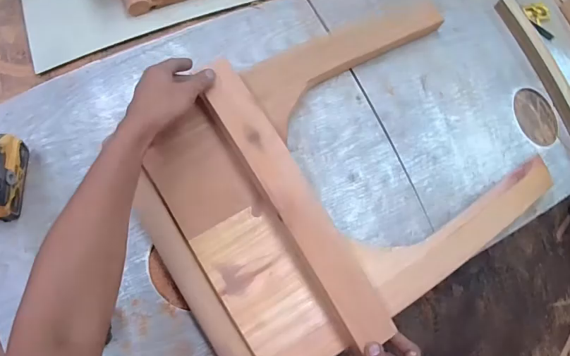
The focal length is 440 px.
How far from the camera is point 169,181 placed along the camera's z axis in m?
0.522

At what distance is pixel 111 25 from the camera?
60.5 centimetres

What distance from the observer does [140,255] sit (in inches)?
20.06

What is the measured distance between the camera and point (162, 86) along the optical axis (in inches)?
18.20

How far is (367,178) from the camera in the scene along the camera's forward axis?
0.596 meters

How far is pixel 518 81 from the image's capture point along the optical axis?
2.332ft

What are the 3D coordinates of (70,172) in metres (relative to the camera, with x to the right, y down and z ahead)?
(-0.286, -0.011, 0.534)

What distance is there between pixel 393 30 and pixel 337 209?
1.020 feet

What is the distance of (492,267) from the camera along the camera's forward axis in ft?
5.007

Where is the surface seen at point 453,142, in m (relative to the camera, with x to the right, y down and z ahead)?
(0.263, -0.058, 0.640)

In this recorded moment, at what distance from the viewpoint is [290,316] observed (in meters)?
0.489

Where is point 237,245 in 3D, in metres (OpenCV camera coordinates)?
(-0.055, 0.080, 0.504)

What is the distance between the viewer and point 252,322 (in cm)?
48.0

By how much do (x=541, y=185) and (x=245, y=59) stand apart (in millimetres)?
502
